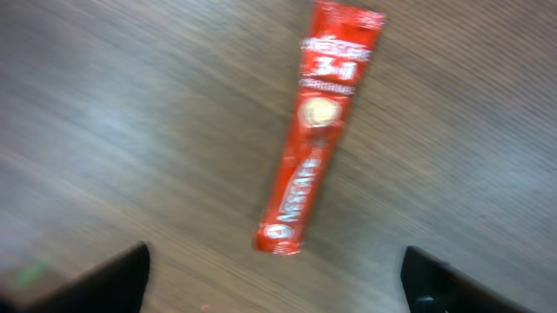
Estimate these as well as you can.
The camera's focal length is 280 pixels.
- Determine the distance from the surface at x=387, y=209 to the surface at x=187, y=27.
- 16.0 centimeters
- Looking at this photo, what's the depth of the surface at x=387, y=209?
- 17.8 centimeters
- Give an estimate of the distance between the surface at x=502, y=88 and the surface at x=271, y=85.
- 11.7 centimeters
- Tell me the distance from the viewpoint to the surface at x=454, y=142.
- 15.3 centimeters
